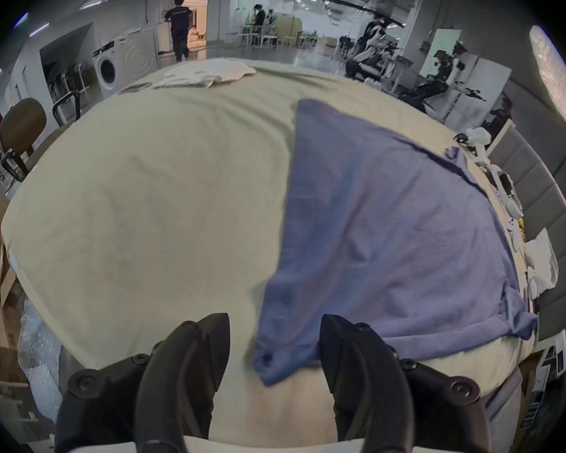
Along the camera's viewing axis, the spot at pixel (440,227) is 23.3 cm out.
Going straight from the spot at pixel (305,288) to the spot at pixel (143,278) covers 14.4 cm.
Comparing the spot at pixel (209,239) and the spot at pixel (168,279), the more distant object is the spot at pixel (209,239).
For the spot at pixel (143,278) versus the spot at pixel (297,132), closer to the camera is the spot at pixel (143,278).
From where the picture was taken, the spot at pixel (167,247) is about 15.4 cm away.
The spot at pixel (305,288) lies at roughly 14.7 cm from the camera.
